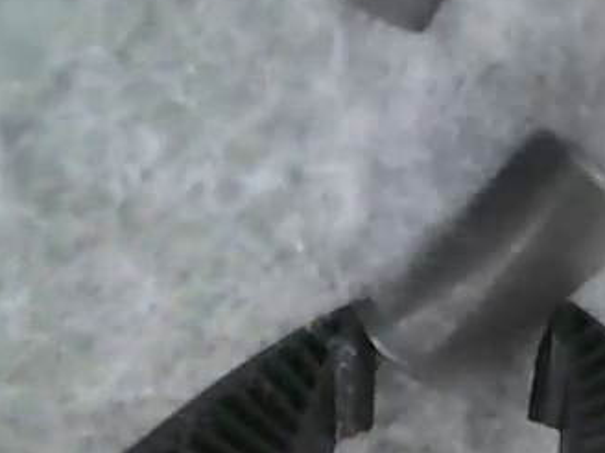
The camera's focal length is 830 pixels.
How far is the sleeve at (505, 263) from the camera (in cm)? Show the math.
Physical span ≈ 3.5 cm
Edges: (400, 366), (601, 172)
Span in the image = √((601 - 400)² + (366 - 172)²) = 279 px
Depth = focal length × physical span / span in the image = 830 × 3.5 / 279 = 10.4 cm
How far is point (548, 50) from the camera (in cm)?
10.9
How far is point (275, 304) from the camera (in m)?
0.115
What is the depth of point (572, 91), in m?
0.112
